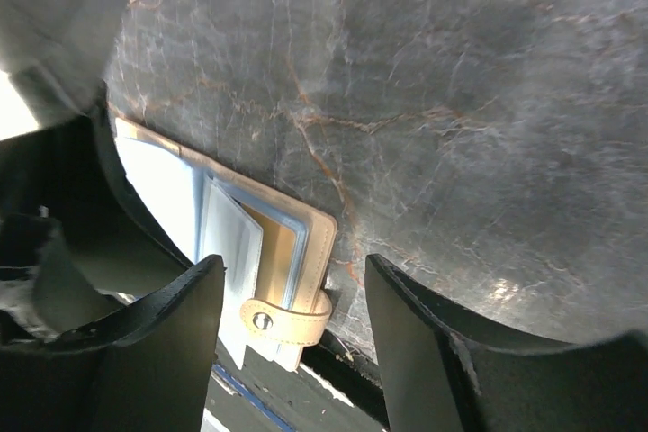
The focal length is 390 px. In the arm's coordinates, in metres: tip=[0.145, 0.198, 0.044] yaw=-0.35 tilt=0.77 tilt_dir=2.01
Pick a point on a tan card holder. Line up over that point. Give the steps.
Tan card holder: pixel (292, 326)
Where the gripper would land: (341, 230)
Gap right in the image ≈ -0.014 m
Gap up in the image ≈ -0.048 m
Image right, in the arm's axes = (cos(yaw), sin(yaw)) = (cos(-0.35), sin(-0.35)) = (0.939, -0.343)
Image up, in the arm's axes = (-sin(yaw), cos(yaw)) = (0.343, 0.939)
Move = gap right × image right + gap up × image up = -0.014 × (0.939, -0.343) + (-0.048) × (0.343, 0.939) = (-0.030, -0.040) m
Target = tip + move = (0.145, 0.198) + (-0.030, -0.040) = (0.115, 0.158) m
Distance to move = √((-0.030)² + (-0.040)²) = 0.050 m
Lined up already (within 0.02 m)? 0.050 ≥ 0.02, so no
